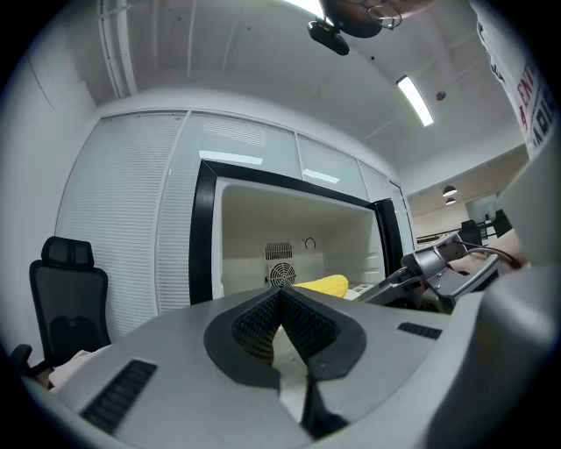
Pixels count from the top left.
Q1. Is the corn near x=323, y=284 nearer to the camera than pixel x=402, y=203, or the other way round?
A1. The corn near x=323, y=284 is in front.

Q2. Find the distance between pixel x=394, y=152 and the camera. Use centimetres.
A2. About 251.1 cm.

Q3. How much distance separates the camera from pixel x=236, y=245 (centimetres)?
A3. Approximately 32.2 cm.

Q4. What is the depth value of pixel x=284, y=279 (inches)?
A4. About 14.2 in.

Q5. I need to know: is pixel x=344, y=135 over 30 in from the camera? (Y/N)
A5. Y

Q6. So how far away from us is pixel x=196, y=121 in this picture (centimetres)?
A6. I'd estimate 82.5 cm.

